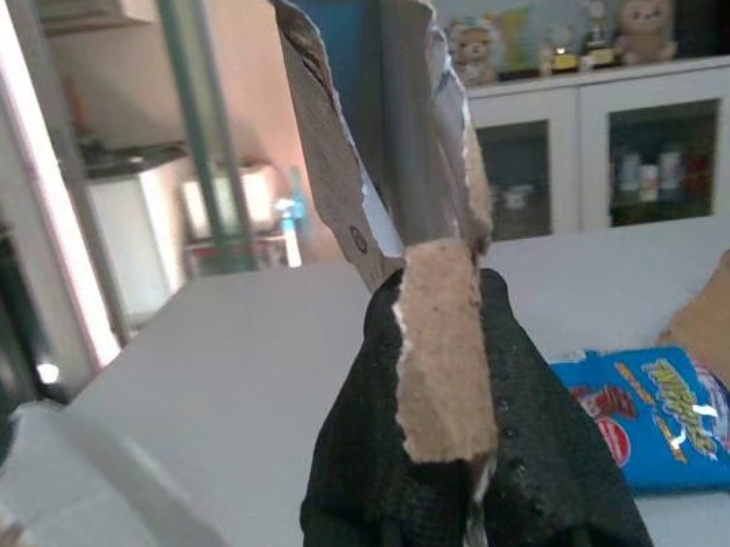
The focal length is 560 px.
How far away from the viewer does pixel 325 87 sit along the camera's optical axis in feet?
0.35

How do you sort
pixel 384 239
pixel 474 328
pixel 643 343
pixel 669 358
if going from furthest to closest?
pixel 643 343 → pixel 669 358 → pixel 384 239 → pixel 474 328

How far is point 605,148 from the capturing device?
3.683 ft

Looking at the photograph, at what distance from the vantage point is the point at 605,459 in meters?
0.06

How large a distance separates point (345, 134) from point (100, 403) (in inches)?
18.23

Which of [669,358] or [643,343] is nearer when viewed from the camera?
[669,358]

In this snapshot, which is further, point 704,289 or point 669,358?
point 704,289

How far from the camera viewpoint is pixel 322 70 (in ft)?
0.35

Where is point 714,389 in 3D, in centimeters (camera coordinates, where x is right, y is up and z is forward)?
(20.9, -6.9, 32.1)

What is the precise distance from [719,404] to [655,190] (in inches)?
38.76

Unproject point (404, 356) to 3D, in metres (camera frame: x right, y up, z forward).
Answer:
(0.005, -0.010, 0.065)

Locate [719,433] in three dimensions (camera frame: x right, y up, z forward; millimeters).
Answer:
(199, -90, 302)

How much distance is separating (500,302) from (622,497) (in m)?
0.03

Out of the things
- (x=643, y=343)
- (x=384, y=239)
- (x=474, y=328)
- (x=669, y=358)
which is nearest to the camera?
(x=474, y=328)

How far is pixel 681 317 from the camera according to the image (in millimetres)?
440

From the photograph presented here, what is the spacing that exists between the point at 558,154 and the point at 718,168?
34.1cm

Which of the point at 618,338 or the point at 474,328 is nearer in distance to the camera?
the point at 474,328

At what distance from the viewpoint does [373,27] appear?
0.328 feet

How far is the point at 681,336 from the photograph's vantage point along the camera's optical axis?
413 millimetres

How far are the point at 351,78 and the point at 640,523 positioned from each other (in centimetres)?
8.6

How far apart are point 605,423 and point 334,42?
0.907 ft

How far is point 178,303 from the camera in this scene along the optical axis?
0.70m

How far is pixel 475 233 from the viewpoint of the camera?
0.08 m
